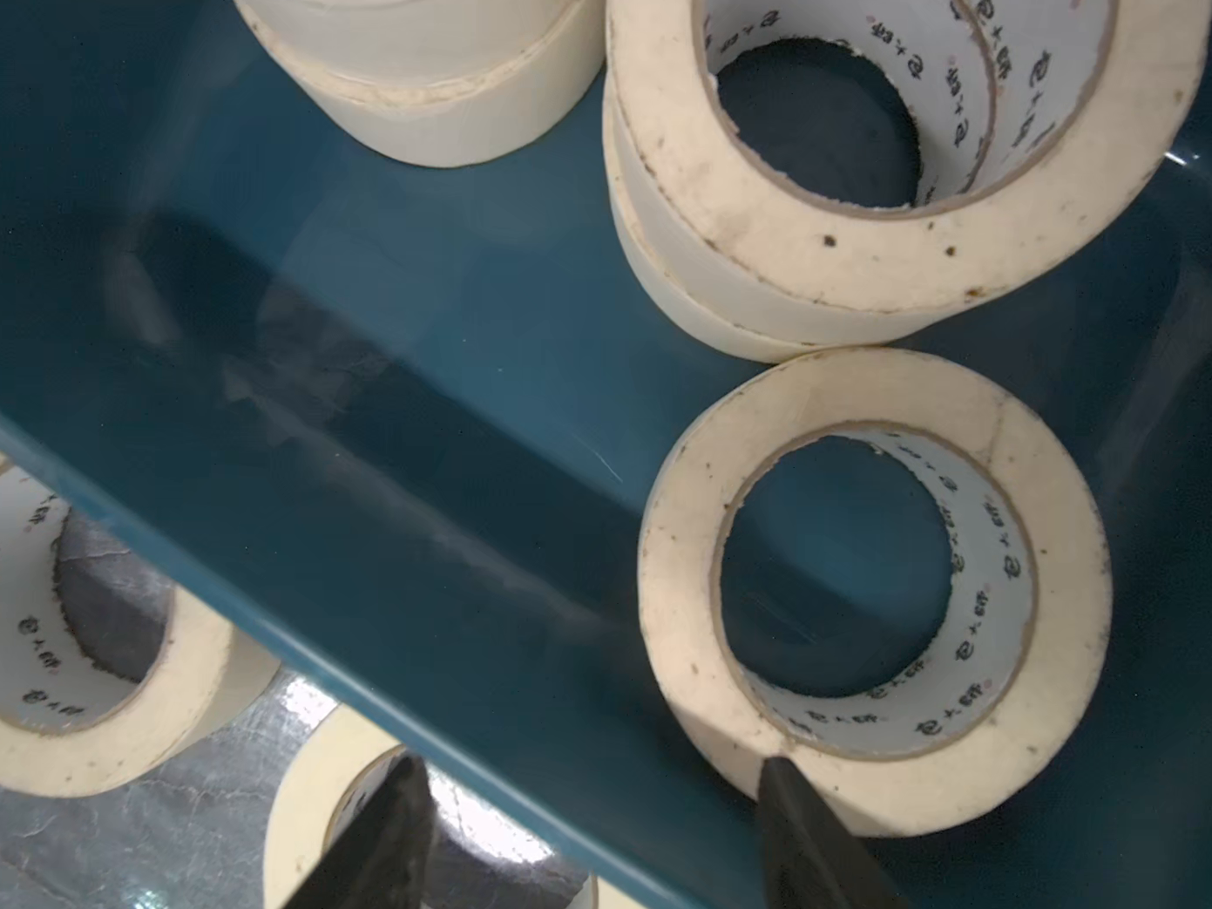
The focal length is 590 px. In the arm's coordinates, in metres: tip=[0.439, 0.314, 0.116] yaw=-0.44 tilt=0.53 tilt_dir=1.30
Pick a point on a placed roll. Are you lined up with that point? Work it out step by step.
Placed roll: at (913, 752)
Where the gripper would land: (618, 641)
Gap right in the image ≈ 0.079 m
Gap up in the image ≈ -0.017 m
Image right, in the arm's axes = (cos(yaw), sin(yaw)) = (cos(-0.44), sin(-0.44)) = (0.905, -0.426)
Image up, in the arm's axes = (-sin(yaw), cos(yaw)) = (0.426, 0.905)
Move = gap right × image right + gap up × image up = 0.079 × (0.905, -0.426) + (-0.017) × (0.426, 0.905) = (0.064, -0.049) m
Goal = tip + move = (0.439, 0.314) + (0.064, -0.049) = (0.503, 0.265) m
Length of the move = √(0.064² + (-0.049)²) = 0.081 m
Lined up (within 0.02 m)? 0.081 ≥ 0.02, so no
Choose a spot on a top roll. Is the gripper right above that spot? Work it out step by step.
Top roll: at (1040, 55)
Where the gripper would land: (618, 641)
Gap right in the image ≈ 0.094 m
Gap up in the image ≈ 0.135 m
Image right, in the arm's axes = (cos(yaw), sin(yaw)) = (cos(-0.44), sin(-0.44)) = (0.905, -0.426)
Image up, in the arm's axes = (-sin(yaw), cos(yaw)) = (0.426, 0.905)
Move = gap right × image right + gap up × image up = 0.094 × (0.905, -0.426) + 0.135 × (0.426, 0.905) = (0.143, 0.082) m
Goal = tip + move = (0.439, 0.314) + (0.143, 0.082) = (0.582, 0.396) m
Length of the move = √(0.143² + 0.082²) = 0.165 m
Lined up (within 0.02 m)? 0.165 ≥ 0.02, so no
